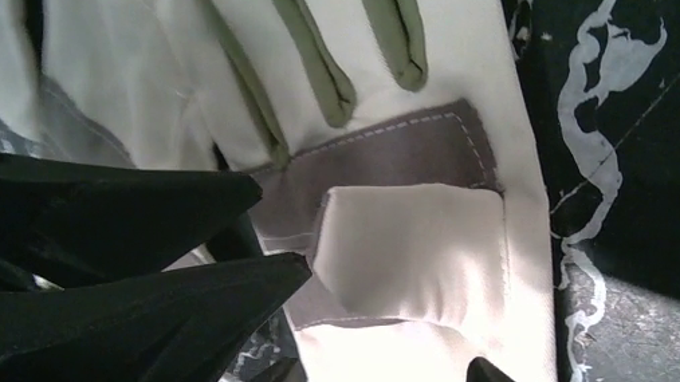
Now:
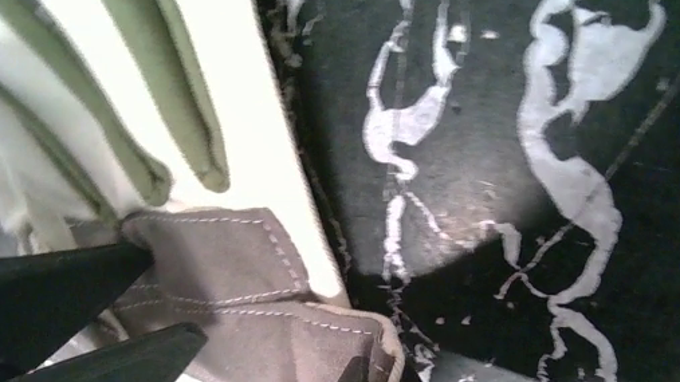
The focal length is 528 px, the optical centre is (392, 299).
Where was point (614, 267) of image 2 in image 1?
[614, 216]
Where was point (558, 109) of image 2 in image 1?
[588, 95]
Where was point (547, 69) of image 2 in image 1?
[585, 65]
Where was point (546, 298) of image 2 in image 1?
[560, 239]
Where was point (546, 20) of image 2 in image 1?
[588, 31]
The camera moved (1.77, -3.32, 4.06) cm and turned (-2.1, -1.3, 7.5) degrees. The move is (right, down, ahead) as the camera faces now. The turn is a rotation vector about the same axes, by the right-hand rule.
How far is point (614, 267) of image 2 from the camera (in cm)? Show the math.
Same point in image 1: (614, 216)
Lens distortion: small
With the camera's turn undone = (614, 216) rotated by (2.1, 1.3, -7.5) degrees = (616, 166)
Parallax in y = 166 - 267 = -101 px
Pixels from centre = 166 - 299 = -133 px
Depth = (focal length * move down - pixels from centre * move ahead) / parallax = (528 * (-3.32) - (-133) * 4.06) / (-101) = (-1752.96 - (-539.98)) / (-101) = -1212.98 / (-101) = 12.0 cm
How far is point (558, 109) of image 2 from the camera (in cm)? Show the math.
Same point in image 1: (588, 95)
Lens distortion: small
With the camera's turn undone = (588, 95) rotated by (2.1, 1.3, -7.5) degrees = (575, 45)
Parallax in y = 45 - 109 = -64 px
Pixels from centre = 45 - 299 = -254 px
Depth = (focal length * move down - pixels from centre * move ahead) / parallax = (528 * (-3.32) - (-254) * 4.06) / (-64) = (-1752.96 - (-1031.24)) / (-64) = -721.72 / (-64) = 11.3 cm
